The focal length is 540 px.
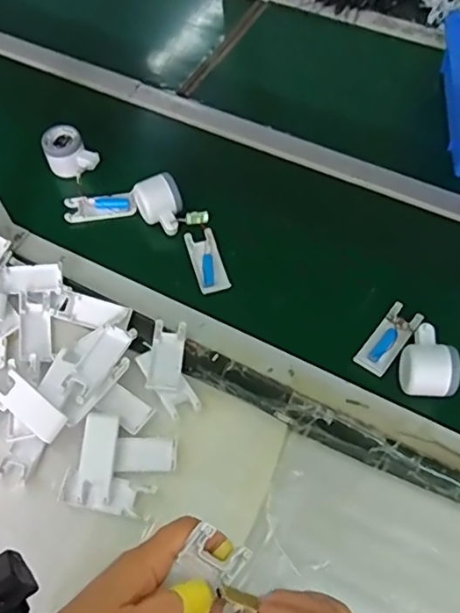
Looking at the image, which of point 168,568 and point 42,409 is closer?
point 168,568

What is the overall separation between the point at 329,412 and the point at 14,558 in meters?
0.40

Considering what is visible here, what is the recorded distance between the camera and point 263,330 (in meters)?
0.70

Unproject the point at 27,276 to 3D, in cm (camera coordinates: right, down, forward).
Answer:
(-27.0, -3.8, 72.0)

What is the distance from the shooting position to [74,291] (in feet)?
2.33

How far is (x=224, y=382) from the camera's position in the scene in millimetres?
653

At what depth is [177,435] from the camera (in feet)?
1.96

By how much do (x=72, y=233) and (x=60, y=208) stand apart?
4.4 cm

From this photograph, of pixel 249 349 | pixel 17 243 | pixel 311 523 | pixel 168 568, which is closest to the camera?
pixel 168 568

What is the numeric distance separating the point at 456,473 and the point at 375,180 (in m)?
0.45

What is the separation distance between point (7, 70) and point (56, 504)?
2.540 feet

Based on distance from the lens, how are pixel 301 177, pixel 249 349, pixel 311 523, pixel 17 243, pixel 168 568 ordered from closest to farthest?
pixel 168 568, pixel 311 523, pixel 249 349, pixel 17 243, pixel 301 177

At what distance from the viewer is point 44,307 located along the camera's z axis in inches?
27.56

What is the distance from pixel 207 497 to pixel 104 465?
120mm

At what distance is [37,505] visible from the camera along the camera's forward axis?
0.56 meters

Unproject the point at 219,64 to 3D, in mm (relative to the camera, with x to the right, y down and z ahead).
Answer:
(-19, -406, 978)

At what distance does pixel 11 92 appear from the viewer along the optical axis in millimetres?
983

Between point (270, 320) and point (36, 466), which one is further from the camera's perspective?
point (270, 320)

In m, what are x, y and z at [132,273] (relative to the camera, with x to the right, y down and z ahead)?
(-0.138, -0.043, 0.762)

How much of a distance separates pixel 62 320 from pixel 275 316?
0.909ft

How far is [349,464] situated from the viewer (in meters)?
0.59

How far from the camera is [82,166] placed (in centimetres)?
82.7

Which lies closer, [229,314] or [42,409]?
[42,409]
